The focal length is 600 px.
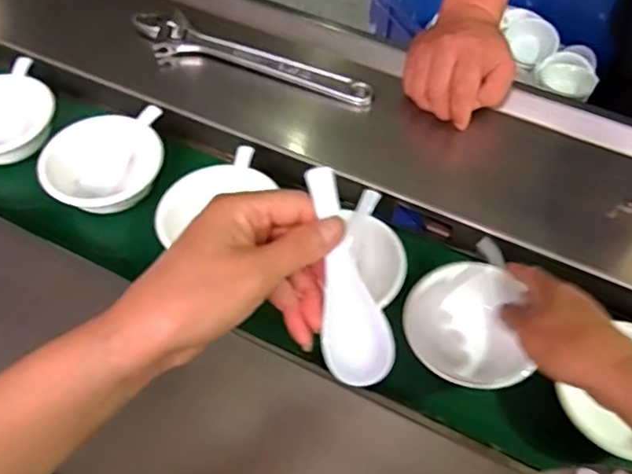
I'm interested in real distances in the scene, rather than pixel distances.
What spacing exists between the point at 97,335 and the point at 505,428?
1.051ft

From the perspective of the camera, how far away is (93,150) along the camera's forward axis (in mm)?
629

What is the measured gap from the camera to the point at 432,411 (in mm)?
476

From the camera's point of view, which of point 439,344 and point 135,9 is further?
point 135,9

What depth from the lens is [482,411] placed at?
0.460 m

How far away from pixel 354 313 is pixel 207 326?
0.083m

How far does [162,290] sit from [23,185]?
46.7cm

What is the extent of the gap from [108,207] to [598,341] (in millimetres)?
456

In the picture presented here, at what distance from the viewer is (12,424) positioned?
27.5 centimetres

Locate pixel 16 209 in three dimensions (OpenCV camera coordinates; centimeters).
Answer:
(-33.6, -2.9, 69.3)

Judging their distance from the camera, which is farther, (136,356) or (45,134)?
(45,134)

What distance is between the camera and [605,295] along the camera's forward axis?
58.6 centimetres

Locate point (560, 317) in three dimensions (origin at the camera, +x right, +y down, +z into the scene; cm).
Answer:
(14.5, 4.8, 34.4)

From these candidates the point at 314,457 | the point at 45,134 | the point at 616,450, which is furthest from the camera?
the point at 45,134

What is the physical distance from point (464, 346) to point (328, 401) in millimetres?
167

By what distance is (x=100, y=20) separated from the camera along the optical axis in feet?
2.393

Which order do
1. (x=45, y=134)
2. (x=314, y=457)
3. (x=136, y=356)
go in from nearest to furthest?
(x=136, y=356) → (x=314, y=457) → (x=45, y=134)

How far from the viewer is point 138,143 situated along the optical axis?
2.091ft

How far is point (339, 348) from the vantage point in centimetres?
32.4

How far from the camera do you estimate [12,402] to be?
0.898ft

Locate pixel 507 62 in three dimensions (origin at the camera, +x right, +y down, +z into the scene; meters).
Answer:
(0.190, -0.171, 0.599)

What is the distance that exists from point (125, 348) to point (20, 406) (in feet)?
0.177

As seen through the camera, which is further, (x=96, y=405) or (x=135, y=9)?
(x=135, y=9)
